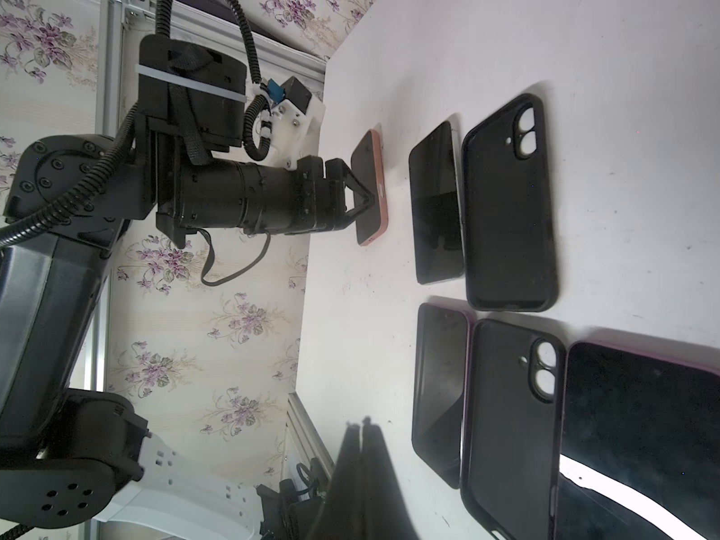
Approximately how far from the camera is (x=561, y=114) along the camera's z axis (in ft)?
0.697

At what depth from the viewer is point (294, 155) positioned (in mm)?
309

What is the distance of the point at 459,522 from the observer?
10.64 inches

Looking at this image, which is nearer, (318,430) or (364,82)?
(364,82)

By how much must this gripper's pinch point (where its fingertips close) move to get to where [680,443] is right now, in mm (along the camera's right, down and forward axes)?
(153, 27, 51)

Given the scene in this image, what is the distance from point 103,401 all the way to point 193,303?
0.365 metres

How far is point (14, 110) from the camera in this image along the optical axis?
0.500 metres

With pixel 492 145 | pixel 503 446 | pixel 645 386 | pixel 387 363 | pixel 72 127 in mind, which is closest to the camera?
pixel 645 386

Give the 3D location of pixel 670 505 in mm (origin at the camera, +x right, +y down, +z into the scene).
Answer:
(151, 107, 149)

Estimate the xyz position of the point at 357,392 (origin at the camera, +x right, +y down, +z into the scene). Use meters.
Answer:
(-0.004, 0.169, 0.450)

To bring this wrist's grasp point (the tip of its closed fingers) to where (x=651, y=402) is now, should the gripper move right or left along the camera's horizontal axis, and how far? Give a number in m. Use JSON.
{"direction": "right", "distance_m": 0.149}

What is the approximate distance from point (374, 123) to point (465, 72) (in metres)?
0.179

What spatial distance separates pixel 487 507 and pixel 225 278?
0.622 metres

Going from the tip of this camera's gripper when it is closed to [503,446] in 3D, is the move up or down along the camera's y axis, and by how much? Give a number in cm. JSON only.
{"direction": "down", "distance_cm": 7.4}

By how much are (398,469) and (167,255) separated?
1.905ft

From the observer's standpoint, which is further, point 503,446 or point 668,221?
point 503,446

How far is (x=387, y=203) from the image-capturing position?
1.330ft

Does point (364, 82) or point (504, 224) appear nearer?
point (504, 224)

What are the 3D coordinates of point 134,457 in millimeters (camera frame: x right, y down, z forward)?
(-230, 178, 305)

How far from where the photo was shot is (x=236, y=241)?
2.253 feet

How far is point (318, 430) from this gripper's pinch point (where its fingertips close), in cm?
54.2

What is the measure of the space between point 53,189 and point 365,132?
35.4 cm

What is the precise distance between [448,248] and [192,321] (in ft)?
1.972

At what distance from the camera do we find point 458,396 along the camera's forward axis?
0.268 m

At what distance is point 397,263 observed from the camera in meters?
0.378

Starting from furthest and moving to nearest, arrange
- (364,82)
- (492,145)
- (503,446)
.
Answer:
(364,82) → (492,145) → (503,446)

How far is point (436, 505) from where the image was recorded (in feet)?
0.972
